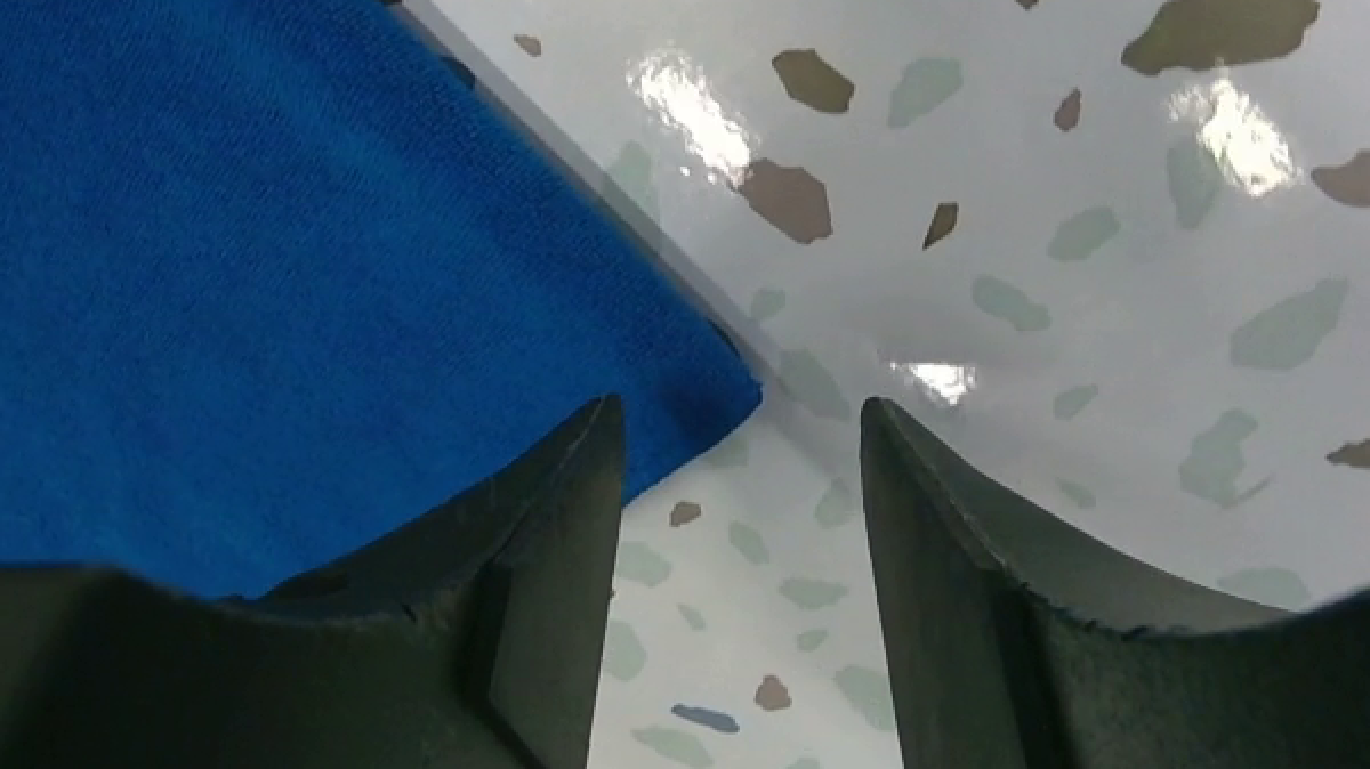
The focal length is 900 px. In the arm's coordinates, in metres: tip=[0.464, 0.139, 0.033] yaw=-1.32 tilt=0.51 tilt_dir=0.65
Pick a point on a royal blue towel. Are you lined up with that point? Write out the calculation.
Royal blue towel: pixel (307, 295)
Spot straight below the gripper: (765, 360)
Gap right in the image ≈ -0.093 m
Gap up in the image ≈ 0.006 m
Image right, in the arm's axes = (cos(yaw), sin(yaw)) = (cos(-1.32), sin(-1.32)) = (0.248, -0.969)
Image up, in the arm's axes = (-sin(yaw), cos(yaw)) = (0.969, 0.248)
Move = gap right * image right + gap up * image up = -0.093 * (0.248, -0.969) + 0.006 * (0.969, 0.248) = (-0.017, 0.092) m
New position = tip + move = (0.464, 0.139) + (-0.017, 0.092) = (0.447, 0.231) m
Length of the move = sqrt((-0.017)^2 + 0.092^2) = 0.094 m
Lined up (within 0.02 m)? 0.094 >= 0.02, so no
